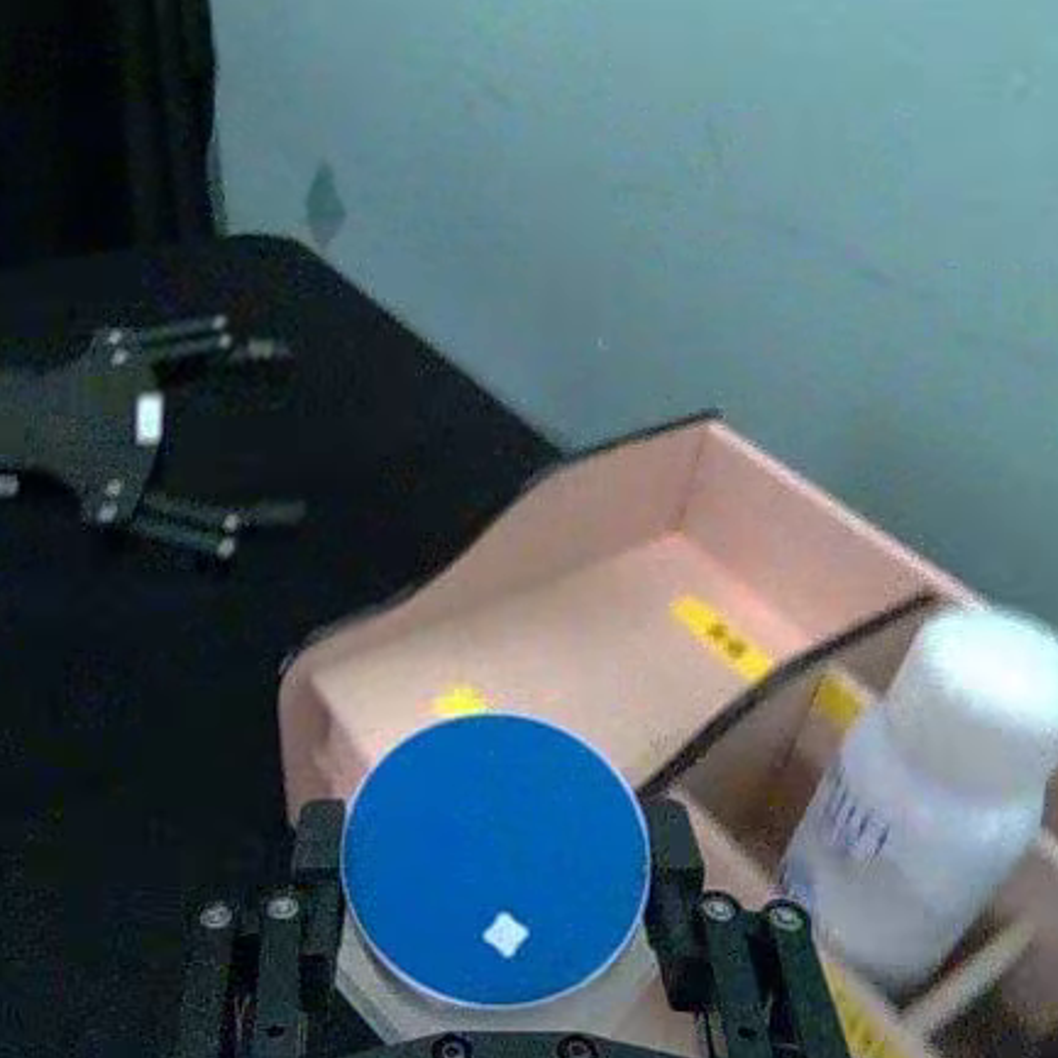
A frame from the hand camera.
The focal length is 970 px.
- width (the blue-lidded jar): 4.7 cm
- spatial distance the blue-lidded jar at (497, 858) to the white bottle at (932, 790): 11.5 cm
